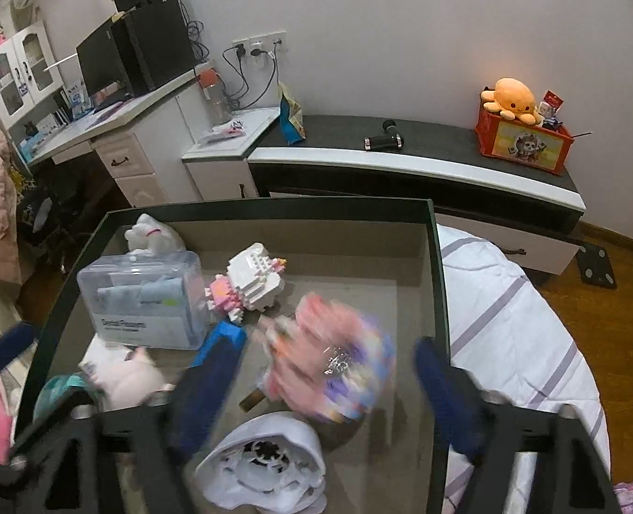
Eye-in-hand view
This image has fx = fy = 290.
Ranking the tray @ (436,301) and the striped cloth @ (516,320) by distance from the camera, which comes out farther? The striped cloth
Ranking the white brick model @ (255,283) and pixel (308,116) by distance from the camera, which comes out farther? Pixel (308,116)
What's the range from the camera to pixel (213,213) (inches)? Approx. 8.1 in
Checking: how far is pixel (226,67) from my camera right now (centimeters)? Approx. 101.5 cm
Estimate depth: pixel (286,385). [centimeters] Approx. 12.0 cm
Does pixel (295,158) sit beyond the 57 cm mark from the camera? Yes
